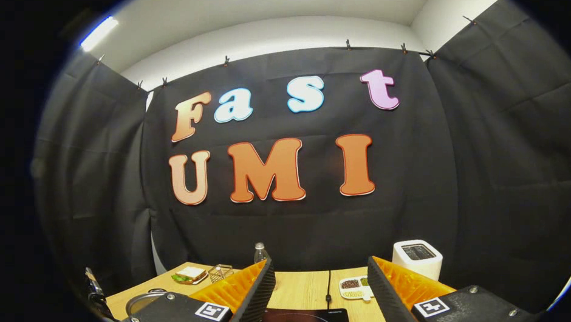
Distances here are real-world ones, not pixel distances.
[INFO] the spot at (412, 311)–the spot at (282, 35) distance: 153 centimetres
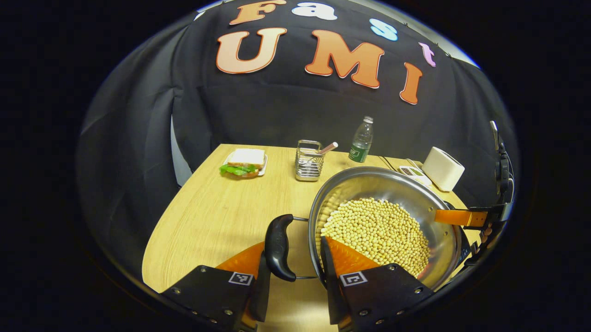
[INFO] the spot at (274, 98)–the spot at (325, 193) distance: 59 centimetres
